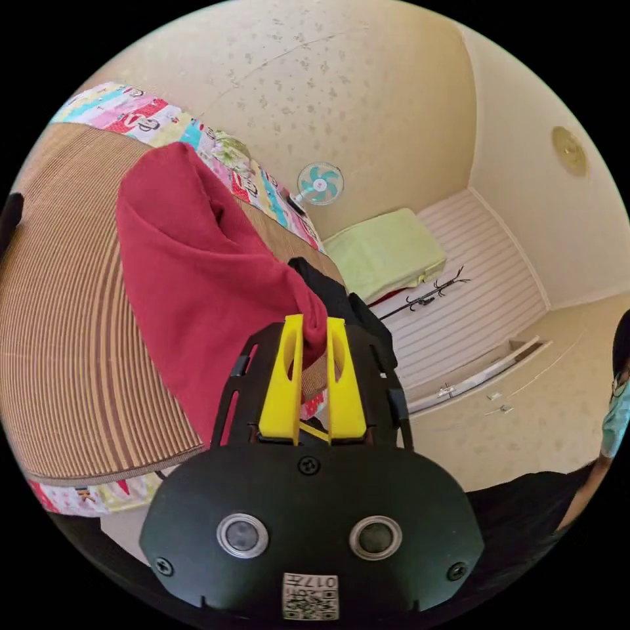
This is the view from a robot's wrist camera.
Looking at point (x=348, y=183) and point (x=295, y=206), the camera sits closer to point (x=295, y=206).
Point (x=440, y=255) and point (x=351, y=286) are 1.16 m apart.
Point (x=340, y=187) has a depth from the camera of 1.19 m.
Measured from the camera, point (x=355, y=252) is 2.11 m away.
Of point (x=320, y=196) and point (x=351, y=286), the one sitting further away is point (x=351, y=286).
Looking through the camera, point (x=440, y=255) is about 1.82 m away.
Point (x=355, y=252) and point (x=348, y=183) sit about 0.81 m from each other.
